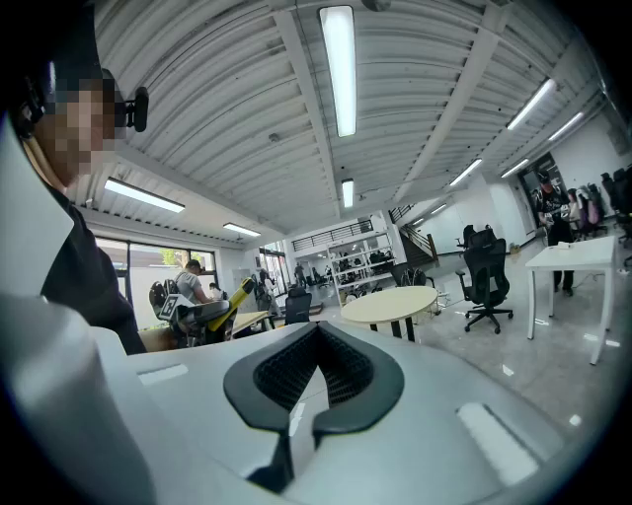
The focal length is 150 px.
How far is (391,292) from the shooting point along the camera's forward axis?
1678 millimetres

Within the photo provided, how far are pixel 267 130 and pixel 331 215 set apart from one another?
357.8 cm

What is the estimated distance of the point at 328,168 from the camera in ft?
6.986

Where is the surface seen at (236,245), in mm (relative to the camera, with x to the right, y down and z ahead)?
(-3020, -179, 5179)

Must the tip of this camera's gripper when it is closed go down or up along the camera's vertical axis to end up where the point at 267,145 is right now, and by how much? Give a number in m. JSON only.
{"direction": "up", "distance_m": 1.415}

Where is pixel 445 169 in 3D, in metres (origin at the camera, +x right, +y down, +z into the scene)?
(3.442, -2.165, 2.952)

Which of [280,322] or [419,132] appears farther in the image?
[280,322]

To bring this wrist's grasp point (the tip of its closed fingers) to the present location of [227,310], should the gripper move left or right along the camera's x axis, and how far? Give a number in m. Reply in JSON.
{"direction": "left", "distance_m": 0.176}

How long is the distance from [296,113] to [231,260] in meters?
4.896

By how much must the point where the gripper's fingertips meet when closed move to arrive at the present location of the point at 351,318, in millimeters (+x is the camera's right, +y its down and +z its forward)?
(307, 553, 1129)

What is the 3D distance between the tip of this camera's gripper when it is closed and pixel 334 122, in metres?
2.178

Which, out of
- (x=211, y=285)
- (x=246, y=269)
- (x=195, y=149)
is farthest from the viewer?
(x=246, y=269)

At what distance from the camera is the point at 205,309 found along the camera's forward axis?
0.825 ft

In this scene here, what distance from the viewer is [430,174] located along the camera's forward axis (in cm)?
317.4

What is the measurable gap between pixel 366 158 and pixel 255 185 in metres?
2.061

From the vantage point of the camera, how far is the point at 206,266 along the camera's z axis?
4.030 metres

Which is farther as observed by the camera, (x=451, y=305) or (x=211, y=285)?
(x=211, y=285)

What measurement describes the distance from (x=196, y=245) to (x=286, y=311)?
349.2cm

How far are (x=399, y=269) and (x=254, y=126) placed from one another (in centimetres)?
303.8

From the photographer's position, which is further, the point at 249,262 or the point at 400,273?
the point at 249,262

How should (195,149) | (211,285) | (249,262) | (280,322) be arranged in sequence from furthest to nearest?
(249,262), (280,322), (211,285), (195,149)

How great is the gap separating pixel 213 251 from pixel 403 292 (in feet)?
17.375

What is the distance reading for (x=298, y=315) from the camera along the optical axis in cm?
226.6

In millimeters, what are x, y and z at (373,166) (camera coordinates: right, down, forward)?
(1130, -1676, 2645)

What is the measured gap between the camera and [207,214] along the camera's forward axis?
9.200ft

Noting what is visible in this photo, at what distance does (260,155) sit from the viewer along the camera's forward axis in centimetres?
178.4

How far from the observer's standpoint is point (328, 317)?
12.124 ft
